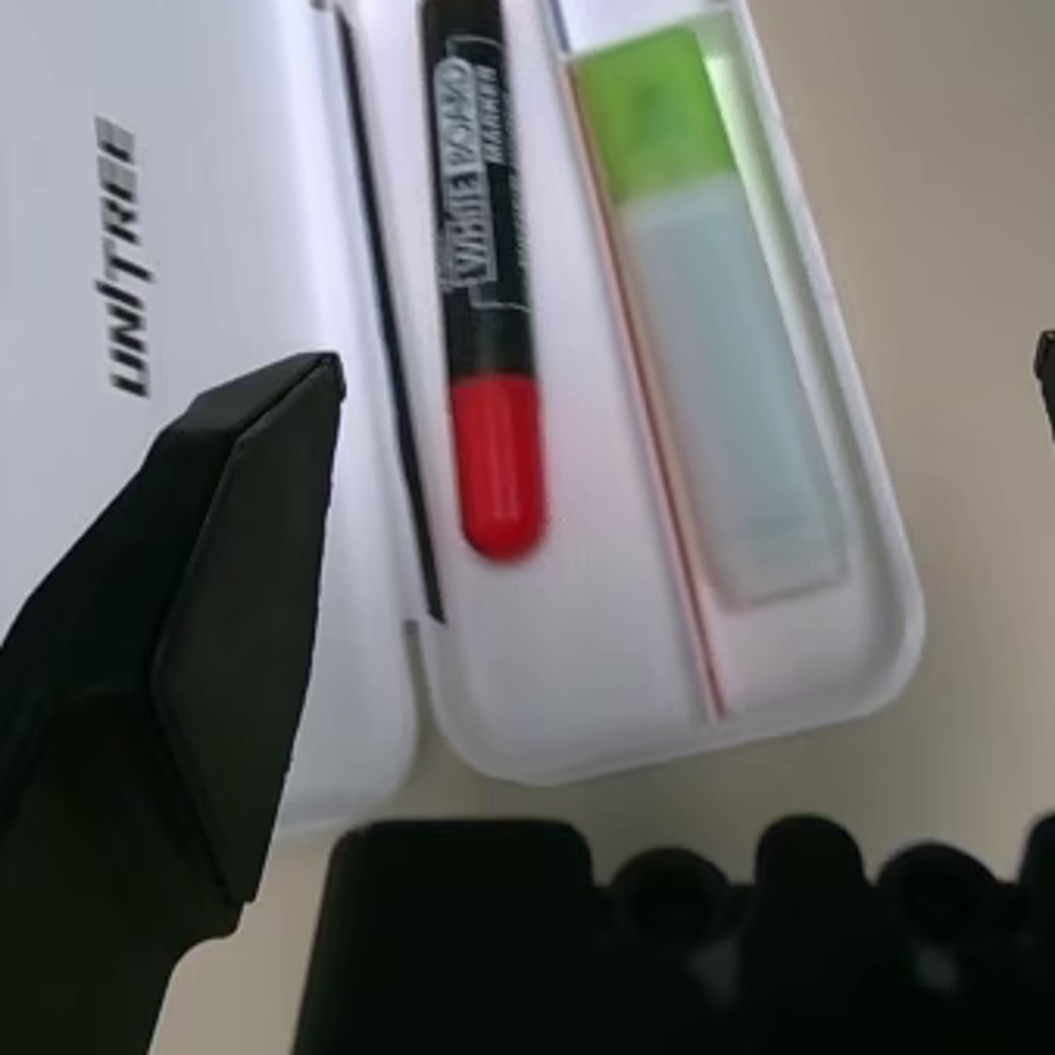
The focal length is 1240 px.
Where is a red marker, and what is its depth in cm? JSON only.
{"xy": [482, 235], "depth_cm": 24.1}
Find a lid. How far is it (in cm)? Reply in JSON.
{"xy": [113, 195], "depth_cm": 21.8}
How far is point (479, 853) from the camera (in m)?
0.064
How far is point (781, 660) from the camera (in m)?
0.214
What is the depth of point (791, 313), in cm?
23.3
